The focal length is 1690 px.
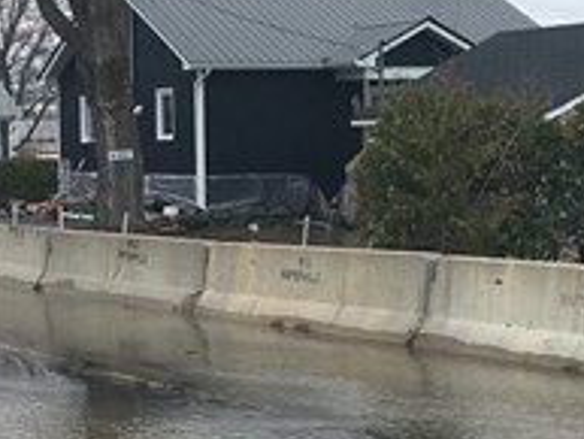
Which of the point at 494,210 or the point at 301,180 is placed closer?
the point at 494,210

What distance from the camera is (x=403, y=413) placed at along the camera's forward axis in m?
12.3

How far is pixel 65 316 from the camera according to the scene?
65.6 ft

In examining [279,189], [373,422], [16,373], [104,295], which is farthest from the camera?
[279,189]

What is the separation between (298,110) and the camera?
42790mm

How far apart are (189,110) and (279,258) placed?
24009 mm

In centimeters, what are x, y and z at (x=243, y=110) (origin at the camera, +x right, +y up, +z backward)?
(-122, 271, -4238)

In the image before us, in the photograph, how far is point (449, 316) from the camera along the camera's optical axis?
53.2 ft

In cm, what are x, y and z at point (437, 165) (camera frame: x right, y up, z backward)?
(161, 60, -1915)

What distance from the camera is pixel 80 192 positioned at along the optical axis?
45.5 m

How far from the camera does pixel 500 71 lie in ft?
122

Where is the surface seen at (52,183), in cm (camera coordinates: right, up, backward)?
(-748, 115, -5272)

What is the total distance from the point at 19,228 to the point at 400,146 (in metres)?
8.50

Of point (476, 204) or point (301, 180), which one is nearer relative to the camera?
point (476, 204)

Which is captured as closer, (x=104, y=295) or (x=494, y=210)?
(x=494, y=210)

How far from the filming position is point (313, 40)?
1727 inches

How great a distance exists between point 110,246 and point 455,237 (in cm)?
562

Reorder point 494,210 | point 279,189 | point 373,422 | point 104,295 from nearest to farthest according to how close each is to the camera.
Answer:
point 373,422
point 494,210
point 104,295
point 279,189

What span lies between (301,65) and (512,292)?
89.9ft

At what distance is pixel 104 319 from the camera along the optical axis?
19.6 metres

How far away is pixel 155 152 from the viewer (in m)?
44.2

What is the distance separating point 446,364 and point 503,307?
35.6 inches

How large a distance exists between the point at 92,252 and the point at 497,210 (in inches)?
260
